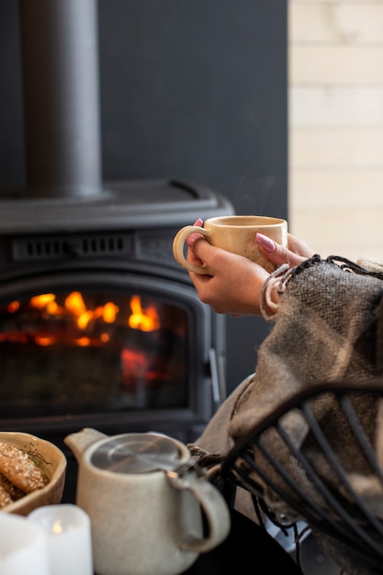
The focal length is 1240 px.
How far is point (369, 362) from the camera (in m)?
1.130
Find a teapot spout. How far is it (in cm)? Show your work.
Location: (83, 441)
Edges: (70, 447), (100, 432)
Size in pixels = √((100 - 70)² + (447 - 432)²) = 34 px
True size ≈ 3.1 cm
Depth = focal length · true size / size in pixels = 1240 · 3.1 / 34 = 113.1 cm
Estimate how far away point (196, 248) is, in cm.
137.6
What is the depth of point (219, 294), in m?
1.357
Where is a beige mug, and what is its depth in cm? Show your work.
Location: (232, 238)
Edges: (173, 246), (287, 231)
Size in pixels = √((287 - 173)² + (246 - 231)²) = 115 px
True size ≈ 12.5 cm
Depth = focal length · true size / size in pixels = 1240 · 12.5 / 115 = 134.8 cm
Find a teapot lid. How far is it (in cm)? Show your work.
Location: (137, 454)
Edges: (91, 456), (179, 452)
Size in pixels = √((179 - 91)² + (456 - 452)²) = 88 px
True size ≈ 7.8 cm
Depth = focal length · true size / size in pixels = 1240 · 7.8 / 88 = 109.9 cm
